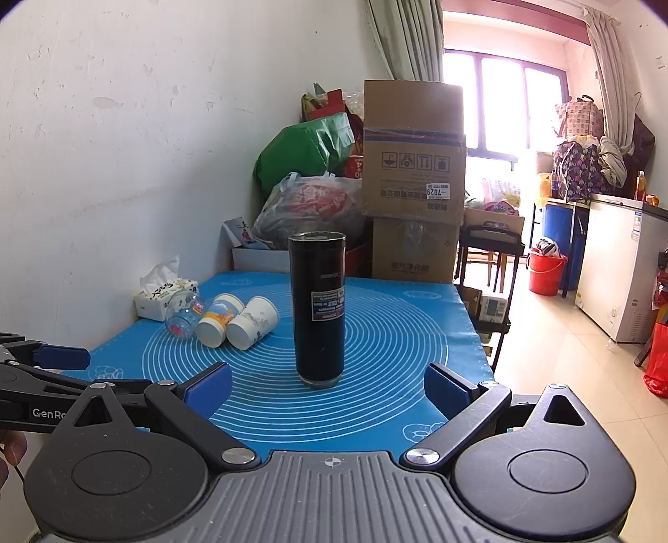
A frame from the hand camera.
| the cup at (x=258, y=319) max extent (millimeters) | 99 |
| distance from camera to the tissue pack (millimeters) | 576 |
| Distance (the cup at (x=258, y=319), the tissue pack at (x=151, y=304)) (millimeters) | 269 |
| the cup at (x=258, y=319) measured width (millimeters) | 55 |
